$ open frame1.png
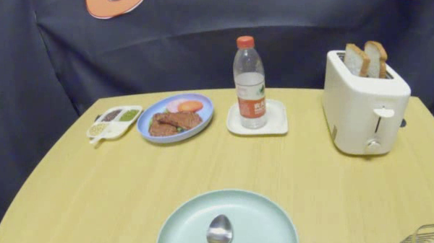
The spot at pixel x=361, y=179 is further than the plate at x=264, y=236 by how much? Around 5.8 centimeters.
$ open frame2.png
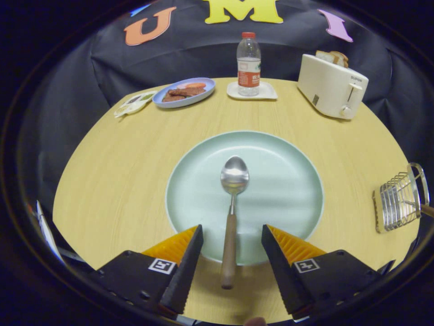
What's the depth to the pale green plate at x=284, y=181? Around 18.7 centimeters.
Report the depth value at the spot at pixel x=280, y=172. Around 19.7 centimeters.
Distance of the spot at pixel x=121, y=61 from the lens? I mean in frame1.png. Around 83.0 centimeters.
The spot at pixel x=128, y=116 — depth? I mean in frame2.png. Around 39.7 centimeters.
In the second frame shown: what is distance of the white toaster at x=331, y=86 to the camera Around 20.1 centimeters.
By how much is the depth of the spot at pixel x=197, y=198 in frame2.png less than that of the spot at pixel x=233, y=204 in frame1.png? 15.6 centimeters.
